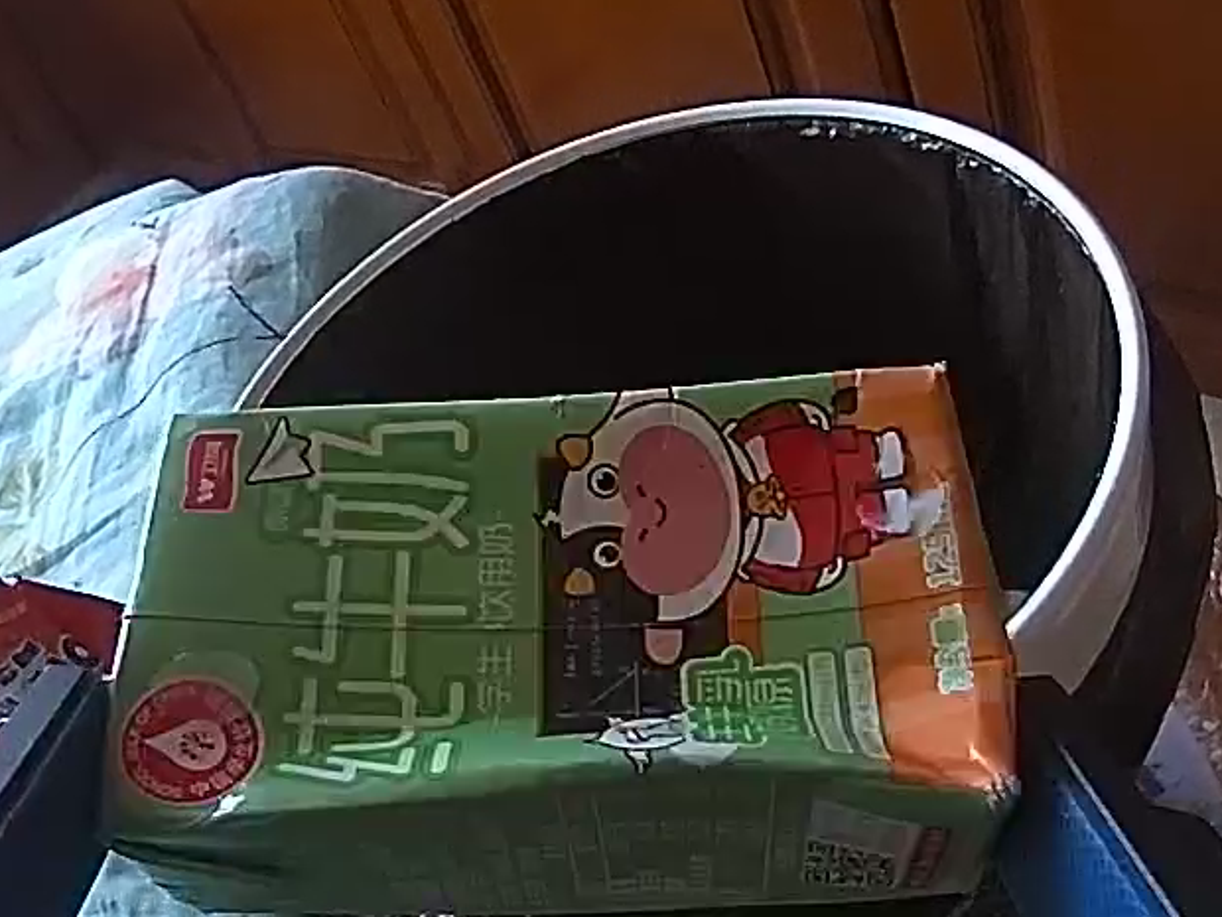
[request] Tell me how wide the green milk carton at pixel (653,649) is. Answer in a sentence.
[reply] The real-world width of the green milk carton at pixel (653,649) is close to 5.1 centimetres.
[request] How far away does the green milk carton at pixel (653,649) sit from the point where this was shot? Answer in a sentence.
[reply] From the lens, the green milk carton at pixel (653,649) is about 10.6 centimetres away.
